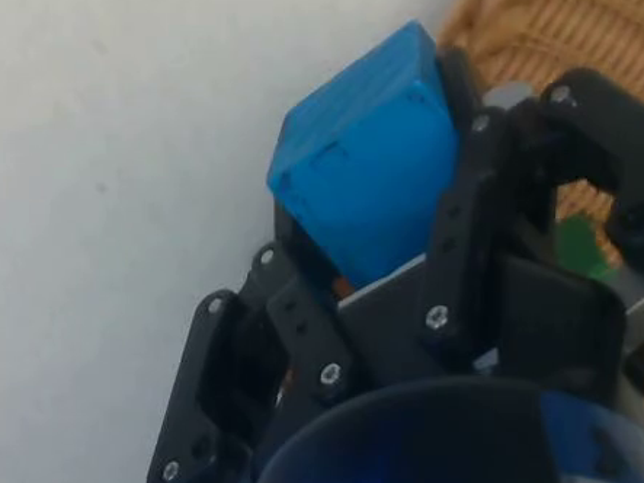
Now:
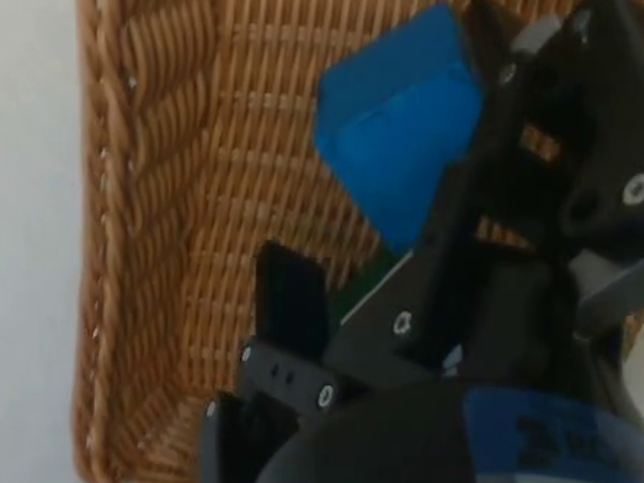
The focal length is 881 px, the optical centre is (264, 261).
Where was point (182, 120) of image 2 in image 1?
[496, 37]
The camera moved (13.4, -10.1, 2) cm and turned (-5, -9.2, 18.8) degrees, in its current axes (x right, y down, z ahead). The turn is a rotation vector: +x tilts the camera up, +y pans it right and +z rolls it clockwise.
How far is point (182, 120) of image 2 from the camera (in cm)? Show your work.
Match in image 1: (496, 37)
Lens distortion: small
Corrected for the turn = (496, 37) rotated by (5, 9.2, -18.8) degrees = (555, -153)
Parallax in x = 555 − 182 = 373 px
Pixels from centre = 555 − 264 = 291 px
Depth = (focal length × move right − pixels from centre × move ahead) ÷ parallax = (881 × 13.4 − 291 × 2) ÷ 373 = (11805.4 − 582) ÷ 373 = 11223.4 ÷ 373 = 30.1 cm
